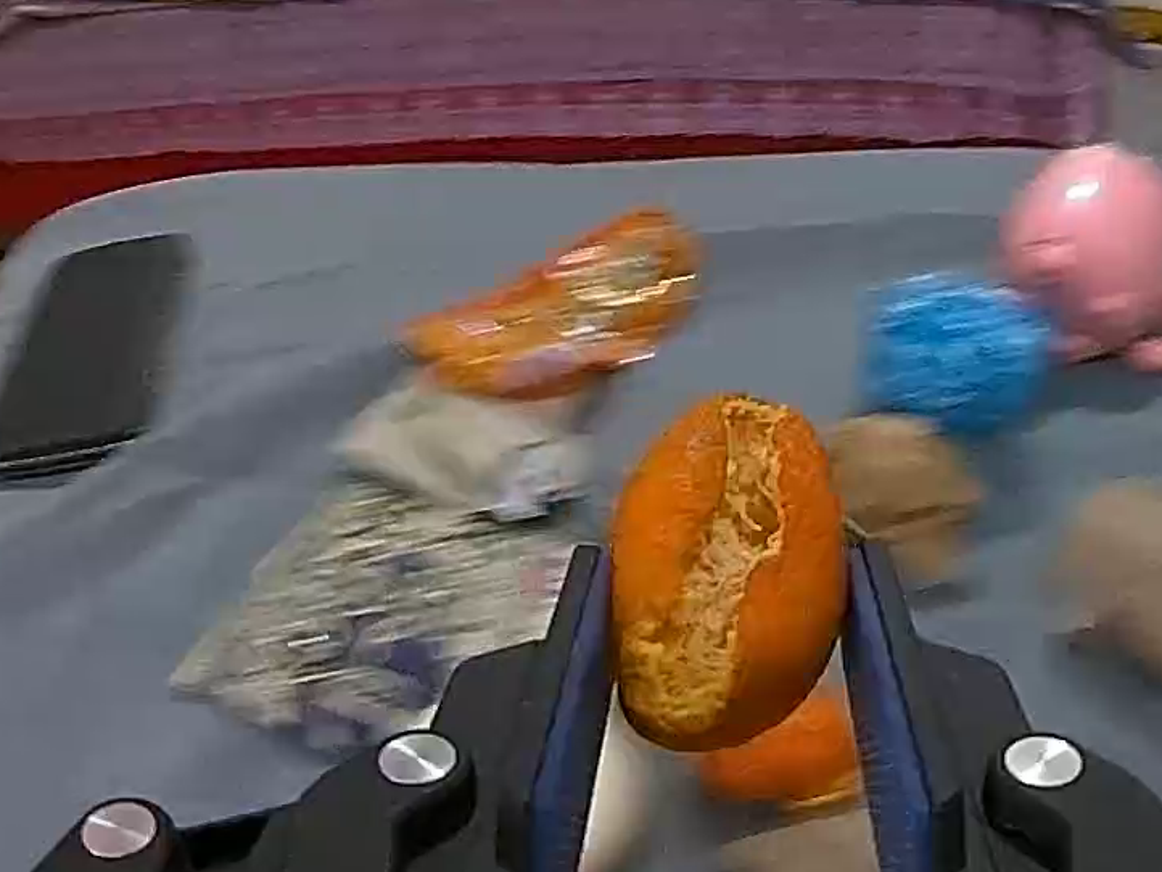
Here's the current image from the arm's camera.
Planning a pinch grasp: is the orange peel located at (728, 581) narrower than the 10 millimeters finger gap? Reply YES or NO.
Answer: NO
Tell me the distance between the camera and the orange peel located at (728, 581). Measure in millimeters.
Answer: 105 millimeters
